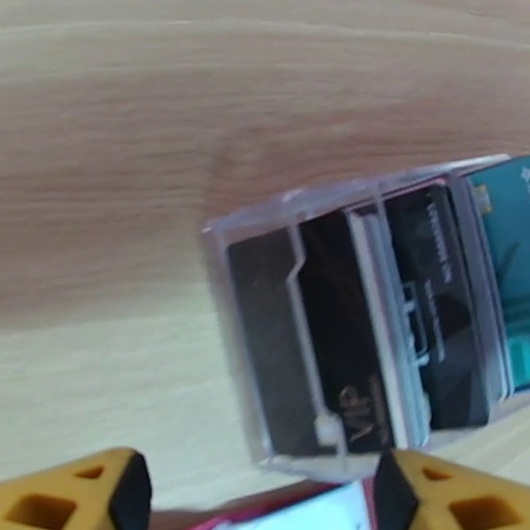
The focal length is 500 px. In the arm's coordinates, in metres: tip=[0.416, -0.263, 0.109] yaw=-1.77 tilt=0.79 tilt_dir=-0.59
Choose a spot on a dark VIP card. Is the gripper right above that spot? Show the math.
Dark VIP card: at (422, 221)
Spot straight below the gripper: (167, 409)
Gap right in the picture ~ 0.075 m
Gap up in the picture ~ 0.067 m
Picture right, in the arm's axes = (cos(yaw), sin(yaw)) = (cos(-1.77), sin(-1.77)) = (-0.198, -0.980)
Picture up, in the arm's axes = (-sin(yaw), cos(yaw)) = (0.980, -0.198)
Move = gap right * picture right + gap up * picture up = 0.075 * (-0.198, -0.980) + 0.067 * (0.980, -0.198) = (0.051, -0.087) m
Goal = tip + move = (0.416, -0.263) + (0.051, -0.087) = (0.467, -0.350) m
Distance to move = sqrt(0.051**2 + (-0.087)**2) = 0.101 m
Lined up (within 0.02 m)? 0.101 >= 0.02, so no
